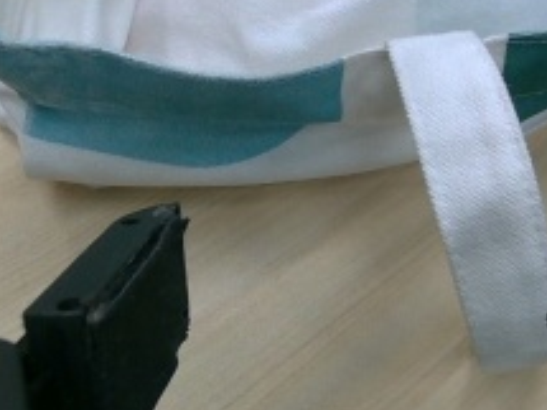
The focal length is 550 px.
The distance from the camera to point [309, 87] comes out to 5.7 inches.
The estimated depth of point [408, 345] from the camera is 6.7 inches.
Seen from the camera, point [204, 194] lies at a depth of 7.7 inches.
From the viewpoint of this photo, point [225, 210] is 7.6 inches away.
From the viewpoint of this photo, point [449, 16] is 6.4 inches away.
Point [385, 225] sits 7.4 inches from the camera.
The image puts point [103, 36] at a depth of 7.1 inches.
